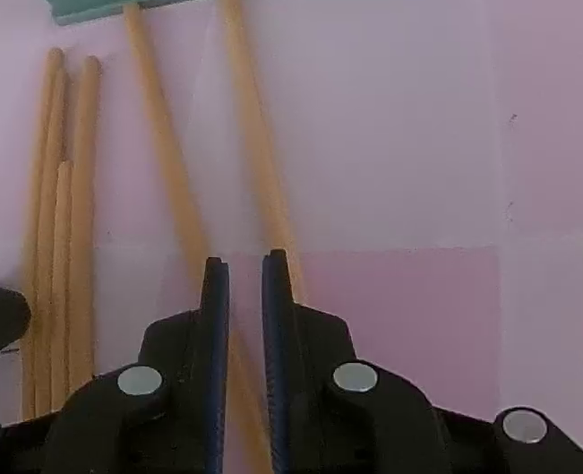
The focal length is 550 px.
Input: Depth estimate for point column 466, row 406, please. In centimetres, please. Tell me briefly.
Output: 12.5 centimetres or so.
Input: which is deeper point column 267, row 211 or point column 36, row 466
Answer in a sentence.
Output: Point column 267, row 211 sits farther back.
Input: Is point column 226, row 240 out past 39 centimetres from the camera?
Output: no
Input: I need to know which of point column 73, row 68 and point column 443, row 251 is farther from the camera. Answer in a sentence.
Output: That would be point column 73, row 68.
